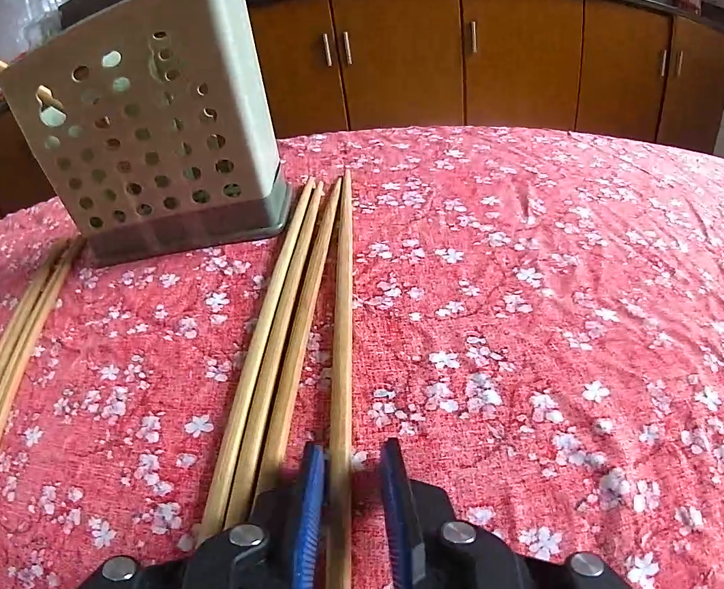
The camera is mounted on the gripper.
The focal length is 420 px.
I want to know how far the red floral tabletop near x=625, y=314 is from the camera. Measure in centimeters.

Around 16.2 cm.

I want to know how far the surface at x=660, y=100 is from the camera. Measure in centimeters.

Around 116.5 cm.

I want to know how far the surface at x=453, y=347 is from the camera. Measure in centimeters.

Around 15.7 cm.

I want to know how far the surface at x=560, y=300 is from the camera. Measure in centimeters.

Around 17.0 cm.

I want to know how far the surface at x=423, y=4 is from the camera. Measure in centimeters.

Around 102.5 cm.

I want to know how far the surface at x=645, y=114 is from the camera. Measure in centimeters.

Around 121.7 cm.

Of the surface at x=137, y=58 and the surface at x=37, y=237, which has the smaller depth?

The nearer one is the surface at x=137, y=58.

